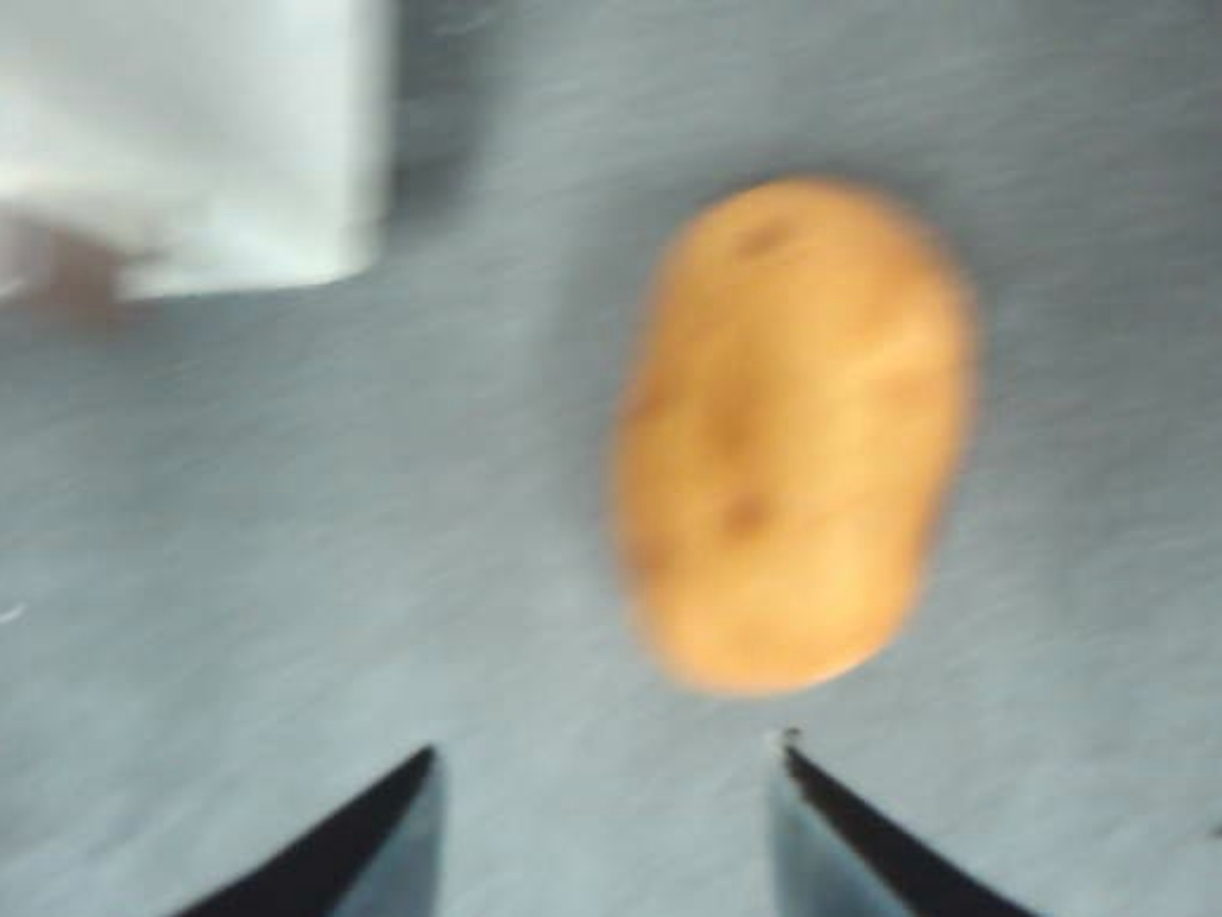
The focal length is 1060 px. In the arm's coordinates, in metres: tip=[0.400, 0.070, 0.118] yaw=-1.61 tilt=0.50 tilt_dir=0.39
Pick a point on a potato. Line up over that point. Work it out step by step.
Potato: at (794, 434)
Where the gripper would land: (718, 720)
Offset right in the image ≈ 0.019 m
Offset up in the image ≈ 0.054 m
Image right, in the arm's axes = (cos(yaw), sin(yaw)) = (cos(-1.61), sin(-1.61)) = (-0.039, -0.999)
Image up, in the arm's axes = (-sin(yaw), cos(yaw)) = (0.999, -0.039)
Move = offset right * image right + offset up * image up = 0.019 * (-0.039, -0.999) + 0.054 * (0.999, -0.039) = (0.053, -0.021) m
Target = tip + move = (0.400, 0.070) + (0.053, -0.021) = (0.453, 0.049) m
Length of the move = sqrt(0.053^2 + (-0.021)^2) = 0.057 m
Lined up to begin with (within 0.02 m)? 0.057 >= 0.02, so no
